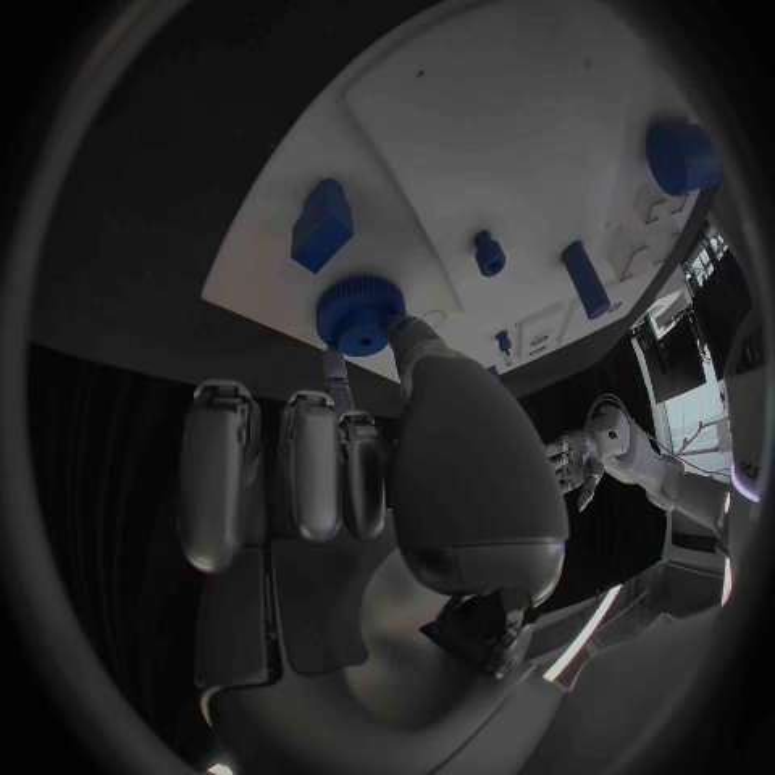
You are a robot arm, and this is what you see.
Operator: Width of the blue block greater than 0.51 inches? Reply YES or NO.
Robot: YES.
